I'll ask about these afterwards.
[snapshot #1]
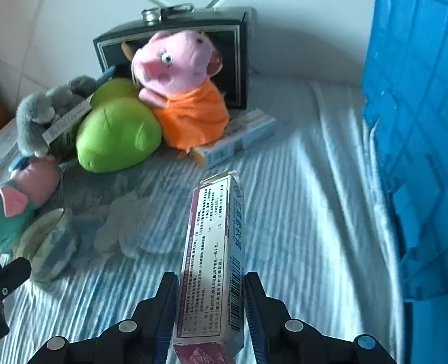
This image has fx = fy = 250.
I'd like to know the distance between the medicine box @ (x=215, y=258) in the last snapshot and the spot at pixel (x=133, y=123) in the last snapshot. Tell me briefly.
About 25.3 centimetres, straight-line.
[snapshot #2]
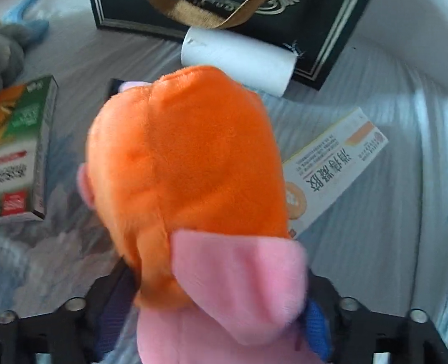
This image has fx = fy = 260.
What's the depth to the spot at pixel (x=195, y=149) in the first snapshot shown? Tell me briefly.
Somewhere near 34.1 centimetres.
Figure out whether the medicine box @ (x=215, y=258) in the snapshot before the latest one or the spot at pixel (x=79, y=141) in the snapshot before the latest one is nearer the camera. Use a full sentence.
The medicine box @ (x=215, y=258) in the snapshot before the latest one is closer.
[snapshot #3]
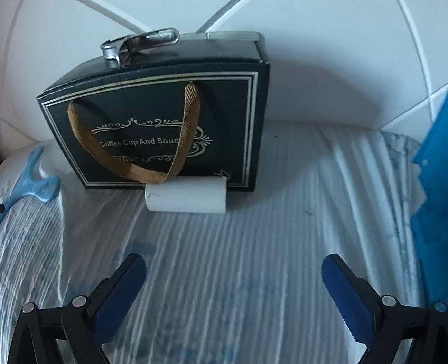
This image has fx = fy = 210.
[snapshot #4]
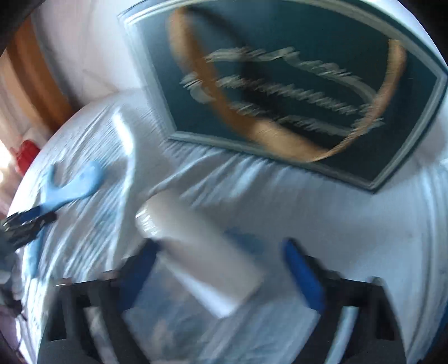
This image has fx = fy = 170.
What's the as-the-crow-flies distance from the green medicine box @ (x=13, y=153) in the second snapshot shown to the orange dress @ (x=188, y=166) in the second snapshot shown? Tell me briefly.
Around 16.8 centimetres.
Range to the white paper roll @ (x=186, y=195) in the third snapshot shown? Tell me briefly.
25.1 centimetres.
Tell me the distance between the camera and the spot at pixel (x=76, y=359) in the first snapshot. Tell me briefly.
It's about 5.2 centimetres away.
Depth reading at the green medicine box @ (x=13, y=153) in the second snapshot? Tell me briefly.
That's 15.6 centimetres.
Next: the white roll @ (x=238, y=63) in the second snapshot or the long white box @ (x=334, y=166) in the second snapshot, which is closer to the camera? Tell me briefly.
The nearer one is the long white box.
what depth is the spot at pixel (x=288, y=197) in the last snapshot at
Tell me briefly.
Roughly 16.6 centimetres.
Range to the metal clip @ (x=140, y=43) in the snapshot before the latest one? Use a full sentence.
The camera is 18.2 centimetres from the metal clip @ (x=140, y=43) in the snapshot before the latest one.
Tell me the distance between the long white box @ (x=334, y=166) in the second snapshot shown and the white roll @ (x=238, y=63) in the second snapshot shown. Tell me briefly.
About 11.9 centimetres apart.
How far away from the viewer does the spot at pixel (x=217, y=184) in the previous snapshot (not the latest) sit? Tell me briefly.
Close to 25.1 centimetres.
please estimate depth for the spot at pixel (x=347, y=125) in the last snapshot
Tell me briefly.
It's roughly 11.2 centimetres from the lens.
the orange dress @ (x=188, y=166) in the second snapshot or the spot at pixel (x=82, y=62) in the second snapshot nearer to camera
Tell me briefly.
The orange dress @ (x=188, y=166) in the second snapshot is closer.
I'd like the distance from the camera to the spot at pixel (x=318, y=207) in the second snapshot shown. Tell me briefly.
Close to 16.7 centimetres.
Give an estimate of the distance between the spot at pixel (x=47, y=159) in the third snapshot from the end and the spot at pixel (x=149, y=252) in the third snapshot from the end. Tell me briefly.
Around 15.5 centimetres, point to point.
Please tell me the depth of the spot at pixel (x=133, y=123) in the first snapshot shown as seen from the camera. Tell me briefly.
It's 30.3 centimetres away.
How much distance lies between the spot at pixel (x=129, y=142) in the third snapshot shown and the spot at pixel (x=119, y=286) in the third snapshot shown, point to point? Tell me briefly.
Looks like 18.8 centimetres.
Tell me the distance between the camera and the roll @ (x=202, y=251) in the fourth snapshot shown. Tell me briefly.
Depth: 10.8 centimetres.
